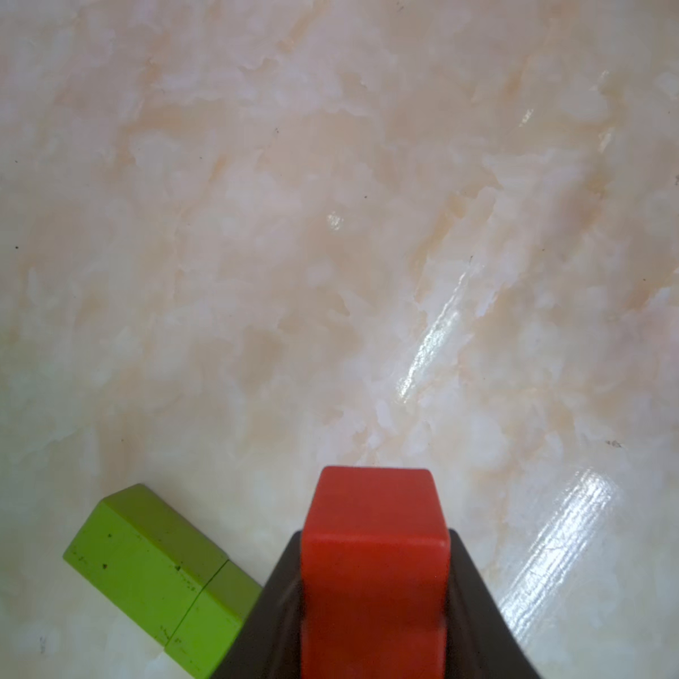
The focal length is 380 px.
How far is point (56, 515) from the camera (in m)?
0.199
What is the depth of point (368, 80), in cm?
22.6
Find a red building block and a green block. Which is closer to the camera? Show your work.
Red building block: pixel (374, 536), depth ~ 7.4 cm
Green block: pixel (137, 550), depth ~ 17.0 cm
Comparison: 7.4 < 17.0
Answer: red building block
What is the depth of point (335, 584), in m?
0.074
